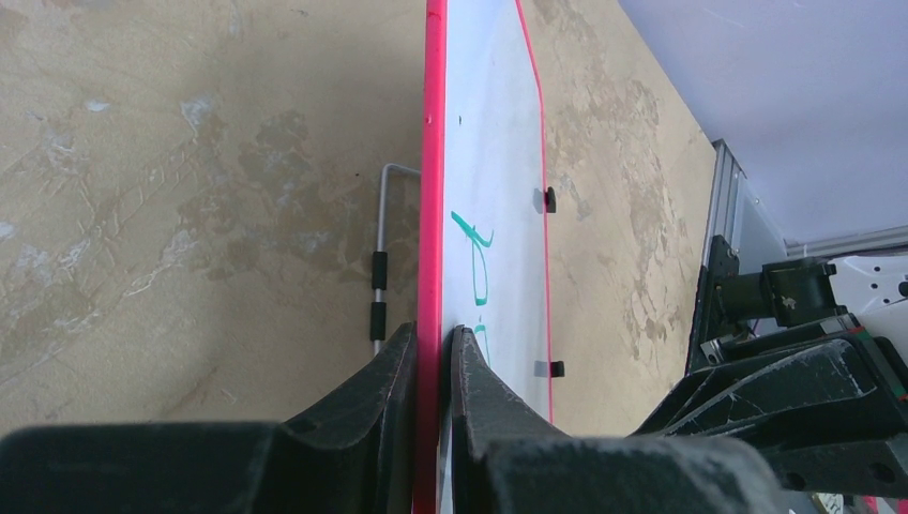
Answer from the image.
Measured along the approach axis, the fingertips are short of the whiteboard @ (x=483, y=291) by 3.6 centimetres.
The horizontal offset in the image from the tool tip to the whiteboard @ (x=483, y=291) is 1.7 centimetres right.
